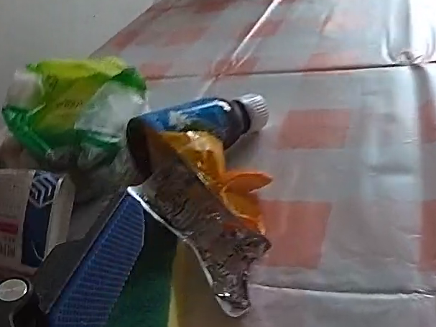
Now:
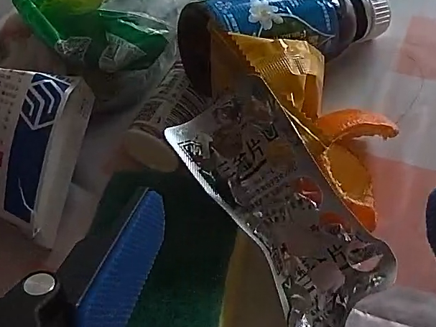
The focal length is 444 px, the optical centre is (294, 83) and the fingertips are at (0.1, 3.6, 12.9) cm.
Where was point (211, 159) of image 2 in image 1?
[156, 203]
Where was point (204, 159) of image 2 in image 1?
[152, 203]
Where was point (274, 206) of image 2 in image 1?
[197, 226]
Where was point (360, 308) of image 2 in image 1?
[260, 283]
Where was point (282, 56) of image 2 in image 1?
[190, 141]
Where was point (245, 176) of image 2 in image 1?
[177, 213]
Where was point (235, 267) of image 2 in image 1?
[178, 264]
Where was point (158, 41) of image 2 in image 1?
[114, 146]
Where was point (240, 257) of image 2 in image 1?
[182, 262]
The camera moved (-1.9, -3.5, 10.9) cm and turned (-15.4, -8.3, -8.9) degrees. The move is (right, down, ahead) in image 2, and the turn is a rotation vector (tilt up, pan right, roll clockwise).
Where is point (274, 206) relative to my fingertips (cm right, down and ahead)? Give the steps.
Same point in image 1: (197, 226)
Lens distortion: large, but it mostly cancels out here
Without the rotation = (197, 226) rotated by (15.4, 8.3, 8.9) degrees = (255, 90)
Shift in y = 90 − 206 = -116 px
Pixels from centre = 90 − 83 = 7 px
Depth = (focal length × move down − pixels from centre × move ahead) ÷ shift = (444 × (-3.5) − 7 × 10.9) ÷ (-116) = (-1554 − 76.3) ÷ (-116) = -1630.3 ÷ (-116) = 14.1 cm
Right of the camera = (x − centre x) × depth ÷ focal length = (274 − 294) × 14.1 ÷ 444 = -0.6 cm
Down from the camera = (y − centre y) × depth ÷ focal length = (206 − 83) × 14.1 ÷ 444 = 3.9 cm
From the fingertips = (right, down, depth) − fingertips = (-0.6, 3.9, 14.1) − (0.1, 3.6, 12.9) = (-0.7, 0.3, 1.2) cm
Between the fingers? maybe
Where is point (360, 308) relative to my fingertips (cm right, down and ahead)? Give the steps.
Same point in image 1: (260, 283)
Lens distortion: large, but it mostly cancels out here
Without the rotation = (260, 283) rotated by (15.4, 8.3, 8.9) degrees = (305, 150)
Shift in y = 150 − 308 = -158 px
Pixels from centre = 150 − 83 = 67 px
Depth = (focal length × move down − pixels from centre × move ahead) ÷ shift = (444 × (-3.5) − 67 × 10.9) ÷ (-158) = (-1554 − 730.3) ÷ (-158) = -2284.3 ÷ (-158) = 14.5 cm
Right of the camera ≈ 2.4 cm
Down from the camera ≈ 8.2 cm
From the fingertips = (right, down, depth) − fingertips = (2.4, 8.2, 14.5) − (0.1, 3.6, 12.9) = (2.3, 4.6, 1.6) cm
Between the fingers? no
